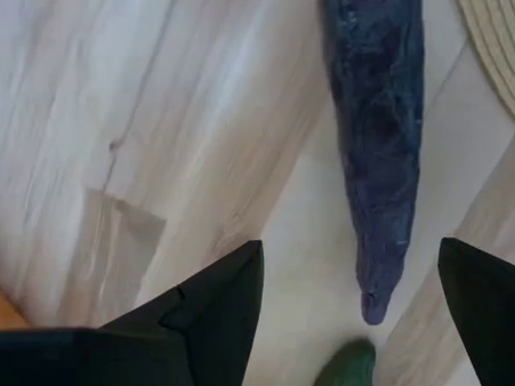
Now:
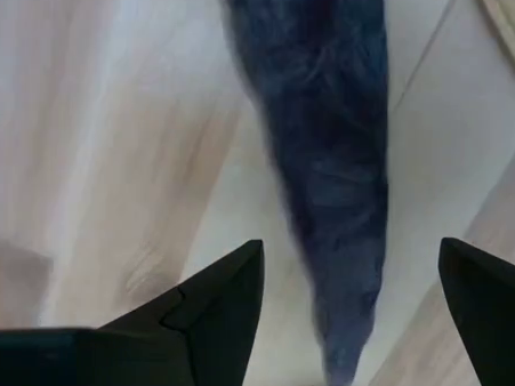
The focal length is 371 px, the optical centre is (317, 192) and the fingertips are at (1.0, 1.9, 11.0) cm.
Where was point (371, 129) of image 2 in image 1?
[406, 135]
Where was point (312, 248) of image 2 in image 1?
[361, 214]
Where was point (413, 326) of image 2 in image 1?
[428, 280]
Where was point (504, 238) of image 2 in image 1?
[492, 222]
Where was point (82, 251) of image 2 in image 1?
[189, 216]
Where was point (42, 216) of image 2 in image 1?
[165, 189]
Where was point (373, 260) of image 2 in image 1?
[405, 223]
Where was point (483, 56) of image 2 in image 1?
[480, 91]
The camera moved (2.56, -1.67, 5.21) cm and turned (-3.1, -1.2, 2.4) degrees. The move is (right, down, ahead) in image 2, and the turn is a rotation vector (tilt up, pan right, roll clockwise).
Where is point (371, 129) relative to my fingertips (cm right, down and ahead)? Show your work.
Match in image 1: (406, 135)
Lens distortion: small
With the camera's turn undone = (406, 135) rotated by (3.1, 1.2, -2.4) degrees = (412, 110)
Parallax in x = 412 - 371 = 41 px
Pixels from centre = 412 - 317 = 95 px
Depth = (focal length * move right - pixels from centre * move ahead) / parallax = (371 * 2.56 - 95 * 5.21) / 41 = (949.76 - 494.95) / 41 = 454.81 / 41 = 11.1 cm
Right of the camera = (x - centre x) * depth / focal length = (371 - 317) * 11.1 / 371 = 1.6 cm
Down from the camera = (y - centre y) * depth / focal length = (129 - 192) * 11.1 / 371 = -1.9 cm
Offset = (right, down, depth) - fingertips = (1.6, -1.9, 11.1) - (1.0, 1.9, 11.0) = (0.6, -3.8, 0.1) cm
Between the fingers? no
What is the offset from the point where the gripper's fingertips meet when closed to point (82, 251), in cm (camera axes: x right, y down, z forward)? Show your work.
Match in image 1: (189, 216)
Lens distortion: small
With the camera's turn undone = (189, 216) rotated by (3.1, 1.2, -2.4) degrees = (199, 201)
Parallax in x = 199 - 82 = 117 px
Pixels from centre = 199 - 317 = -118 px
Depth = (focal length * move right - pixels from centre * move ahead) / parallax = (371 * 2.56 - (-118) * 5.21) / 117 = (949.76 - (-614.78)) / 117 = 1564.54 / 117 = 13.4 cm
Right of the camera = (x - centre x) * depth / focal length = (82 - 317) * 13.4 / 371 = -8.5 cm
Down from the camera = (y - centre y) * depth / focal length = (251 - 192) * 13.4 / 371 = 2.1 cm
Offset = (right, down, depth) - fingertips = (-8.5, 2.1, 13.4) - (1.0, 1.9, 11.0) = (-9.5, 0.2, 2.4) cm
Between the fingers? no
